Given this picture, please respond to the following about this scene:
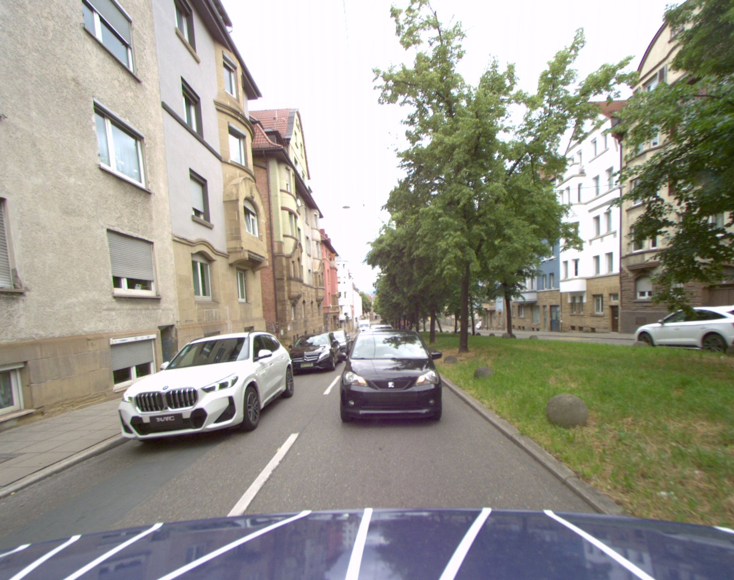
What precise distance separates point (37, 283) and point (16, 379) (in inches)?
74.7

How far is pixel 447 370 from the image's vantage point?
10.4m

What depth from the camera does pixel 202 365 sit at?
7091mm

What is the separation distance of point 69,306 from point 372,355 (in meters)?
6.73

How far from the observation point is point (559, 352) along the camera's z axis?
463 inches

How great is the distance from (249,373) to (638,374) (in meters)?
7.68

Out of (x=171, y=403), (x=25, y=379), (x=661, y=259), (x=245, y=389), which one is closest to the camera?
(x=171, y=403)

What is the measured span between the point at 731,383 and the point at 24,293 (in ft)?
40.9

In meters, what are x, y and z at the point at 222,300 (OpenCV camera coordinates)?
(-6.28, 0.50, 15.38)

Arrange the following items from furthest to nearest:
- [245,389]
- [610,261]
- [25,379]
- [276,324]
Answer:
1. [610,261]
2. [276,324]
3. [25,379]
4. [245,389]

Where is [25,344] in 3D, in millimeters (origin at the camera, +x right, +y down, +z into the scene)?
(-6508, 1058, 6648)

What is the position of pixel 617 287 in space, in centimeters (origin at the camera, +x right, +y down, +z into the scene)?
(1901, -13, 2665)

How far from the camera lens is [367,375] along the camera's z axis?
525cm

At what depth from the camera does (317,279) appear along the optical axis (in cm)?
3871

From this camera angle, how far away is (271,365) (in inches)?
274

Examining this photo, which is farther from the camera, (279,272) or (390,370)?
(279,272)

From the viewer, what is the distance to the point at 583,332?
2966 centimetres

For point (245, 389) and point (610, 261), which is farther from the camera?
point (610, 261)

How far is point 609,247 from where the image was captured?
90.9 feet

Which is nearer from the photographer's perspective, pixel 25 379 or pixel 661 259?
pixel 25 379

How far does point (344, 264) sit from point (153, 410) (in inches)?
2855

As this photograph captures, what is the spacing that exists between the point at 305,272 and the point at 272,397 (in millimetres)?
27365

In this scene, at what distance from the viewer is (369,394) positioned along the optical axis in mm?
5010
